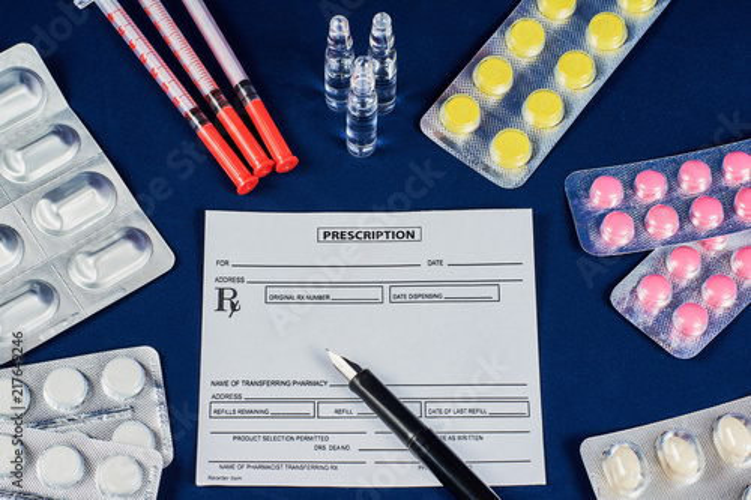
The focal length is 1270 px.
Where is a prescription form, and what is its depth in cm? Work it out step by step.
Location: (377, 322)
Edge pixels: (203, 358), (536, 334)
Span in pixels = sqrt((536 - 203)^2 + (358 - 334)^2) = 334 px
Real span ≈ 10.5 cm
Distance from the camera = focal length * real span / span in pixels = 1270 * 10.5 / 334 = 39.9 cm
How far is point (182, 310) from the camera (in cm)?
40.1
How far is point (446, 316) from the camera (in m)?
0.400
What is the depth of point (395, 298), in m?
0.402
